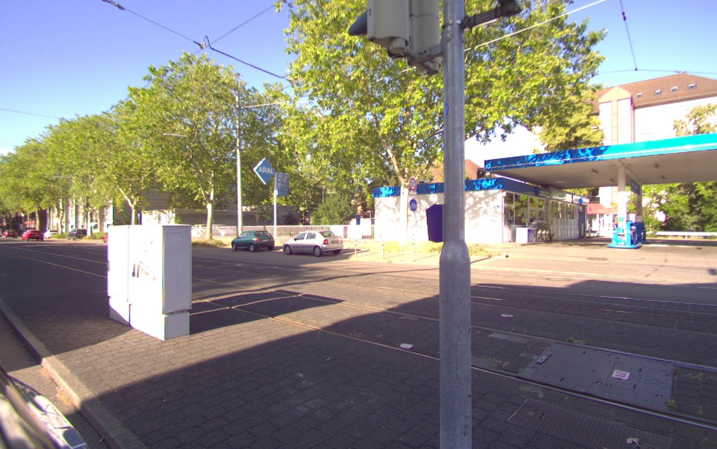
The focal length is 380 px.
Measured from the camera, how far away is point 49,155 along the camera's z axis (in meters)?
52.6

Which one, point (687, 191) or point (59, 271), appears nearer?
point (59, 271)

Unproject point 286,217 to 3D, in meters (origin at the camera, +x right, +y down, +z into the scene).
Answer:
(-10.40, -0.94, 55.06)

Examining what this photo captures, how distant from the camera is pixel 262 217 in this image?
52.0 m

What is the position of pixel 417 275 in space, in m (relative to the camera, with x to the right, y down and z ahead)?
(1.71, 1.43, 11.13)

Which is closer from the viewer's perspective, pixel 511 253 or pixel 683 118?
pixel 511 253

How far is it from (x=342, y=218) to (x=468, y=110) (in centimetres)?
3112

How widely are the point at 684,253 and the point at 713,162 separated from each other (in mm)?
6872

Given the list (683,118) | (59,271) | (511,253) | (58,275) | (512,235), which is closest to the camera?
(58,275)

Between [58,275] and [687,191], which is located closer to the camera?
[58,275]

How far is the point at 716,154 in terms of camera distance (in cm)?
1876

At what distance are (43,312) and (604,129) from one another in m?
59.6

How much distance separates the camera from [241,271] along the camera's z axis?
12.3 meters

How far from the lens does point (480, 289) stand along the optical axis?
844cm

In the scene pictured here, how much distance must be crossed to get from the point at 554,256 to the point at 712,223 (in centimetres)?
3285

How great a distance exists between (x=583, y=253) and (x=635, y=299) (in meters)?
12.2

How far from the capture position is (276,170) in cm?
3634

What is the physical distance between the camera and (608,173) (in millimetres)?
24932

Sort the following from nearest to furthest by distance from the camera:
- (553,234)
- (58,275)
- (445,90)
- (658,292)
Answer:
1. (445,90)
2. (658,292)
3. (58,275)
4. (553,234)

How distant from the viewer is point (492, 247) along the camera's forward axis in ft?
73.5

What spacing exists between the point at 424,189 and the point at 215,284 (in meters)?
18.9

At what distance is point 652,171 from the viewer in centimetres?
2456

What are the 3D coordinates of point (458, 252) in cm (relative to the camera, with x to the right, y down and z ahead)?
(496, 132, 1916)
